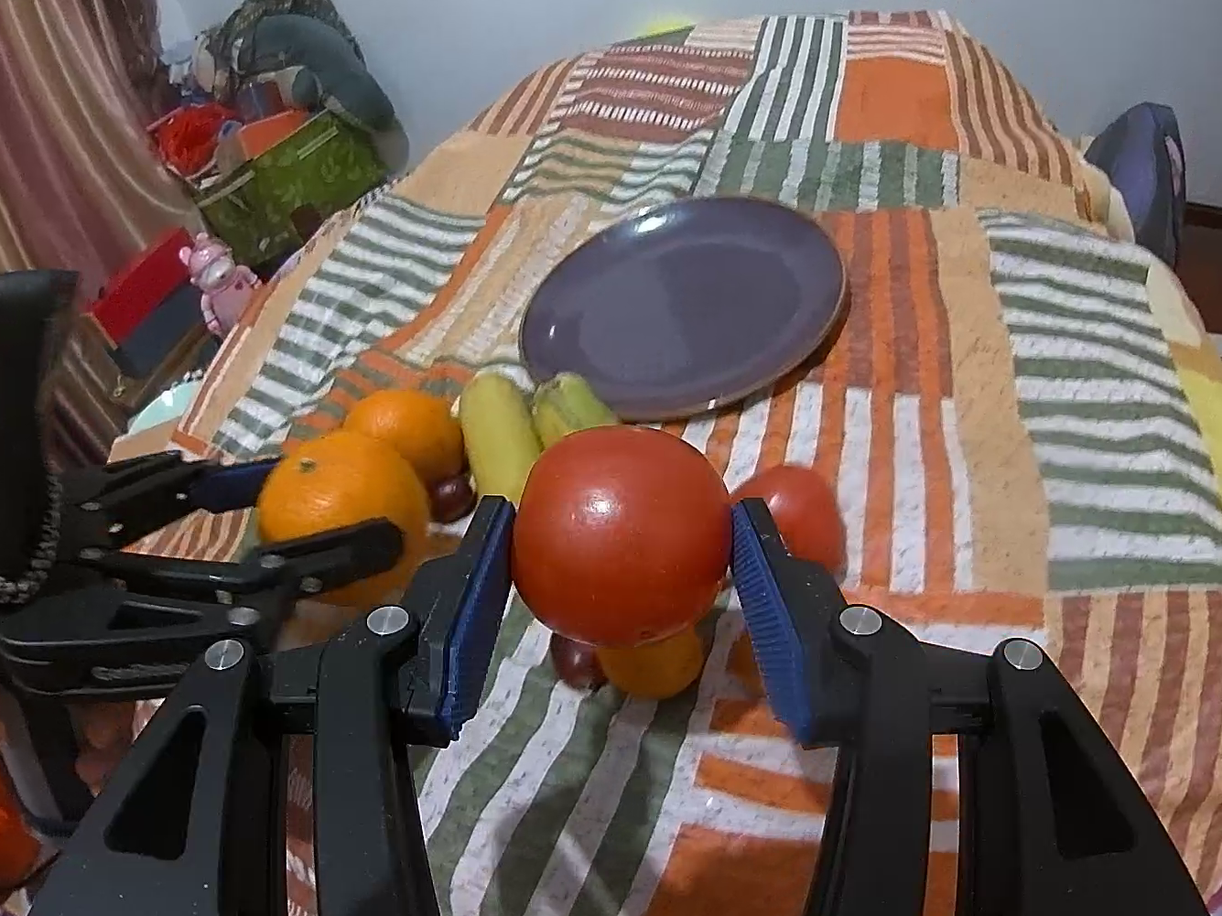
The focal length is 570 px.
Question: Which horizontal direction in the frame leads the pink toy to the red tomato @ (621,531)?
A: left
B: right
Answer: B

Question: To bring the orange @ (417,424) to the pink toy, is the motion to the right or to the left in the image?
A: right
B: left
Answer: B

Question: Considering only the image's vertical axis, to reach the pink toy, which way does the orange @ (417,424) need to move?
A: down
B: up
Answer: B

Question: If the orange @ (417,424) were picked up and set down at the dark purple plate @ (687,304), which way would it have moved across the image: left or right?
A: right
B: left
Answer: A

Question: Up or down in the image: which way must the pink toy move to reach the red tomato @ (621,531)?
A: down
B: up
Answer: A

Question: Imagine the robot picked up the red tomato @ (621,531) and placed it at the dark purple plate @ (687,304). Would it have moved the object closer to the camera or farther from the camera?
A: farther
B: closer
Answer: A

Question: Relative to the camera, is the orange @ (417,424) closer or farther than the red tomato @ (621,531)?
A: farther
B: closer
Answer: A

